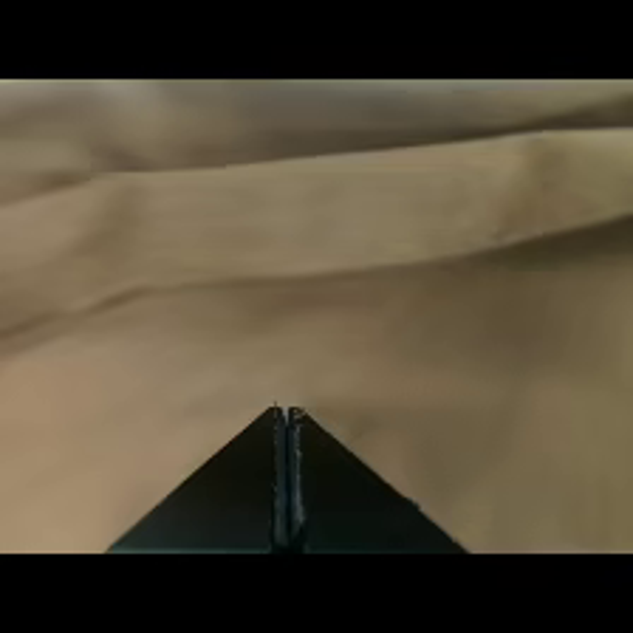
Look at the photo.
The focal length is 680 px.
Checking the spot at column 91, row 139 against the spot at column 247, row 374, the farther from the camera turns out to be the spot at column 247, row 374.
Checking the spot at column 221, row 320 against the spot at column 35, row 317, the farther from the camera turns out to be the spot at column 221, row 320.
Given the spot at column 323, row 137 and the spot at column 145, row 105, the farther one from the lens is the spot at column 323, row 137.
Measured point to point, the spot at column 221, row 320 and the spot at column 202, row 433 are 43 mm apart.
